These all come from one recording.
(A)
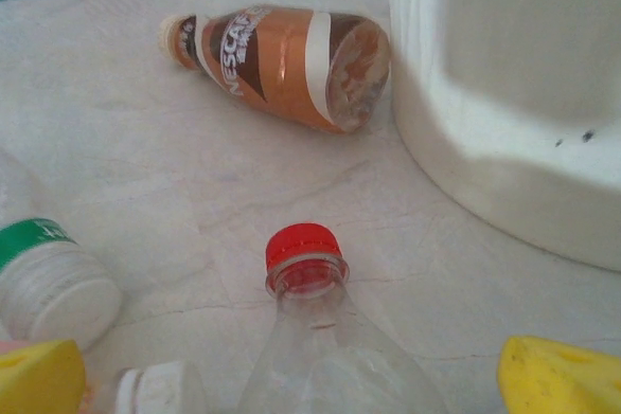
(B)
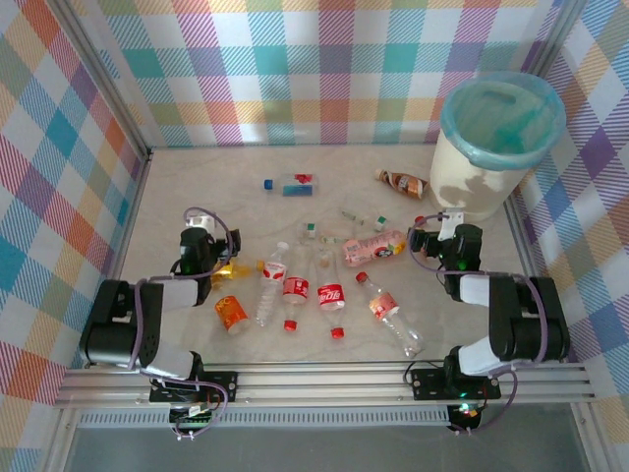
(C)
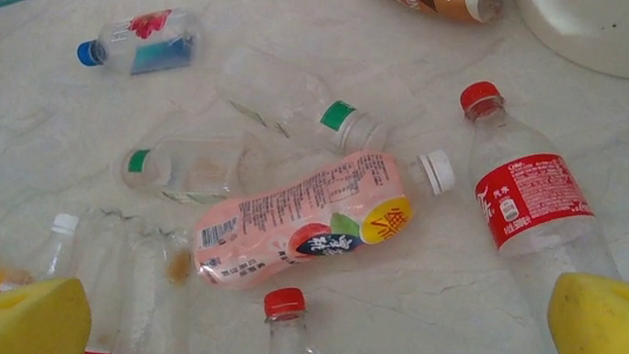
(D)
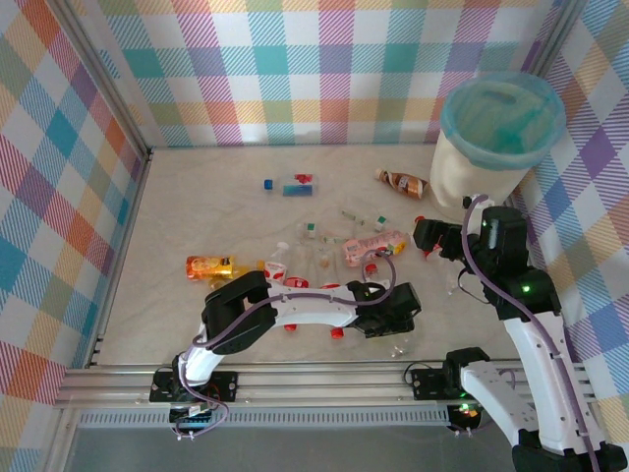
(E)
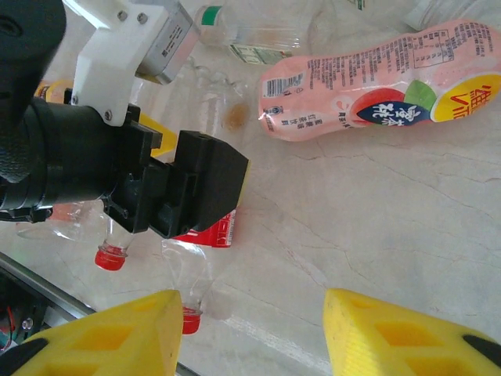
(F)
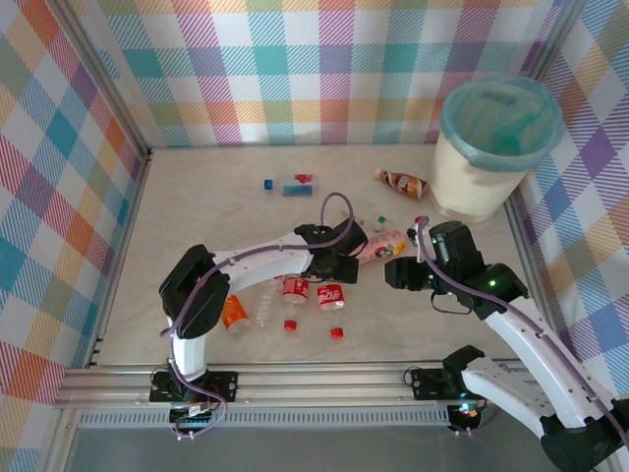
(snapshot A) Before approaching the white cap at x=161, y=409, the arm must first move 0.035 m to the left and 0.028 m down.
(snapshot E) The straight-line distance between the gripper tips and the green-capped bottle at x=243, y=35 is 0.281 m.
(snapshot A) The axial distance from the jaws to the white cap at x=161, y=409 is 0.009 m.
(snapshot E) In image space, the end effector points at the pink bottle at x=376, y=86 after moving up.
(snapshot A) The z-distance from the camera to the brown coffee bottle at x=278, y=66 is 0.203 m.
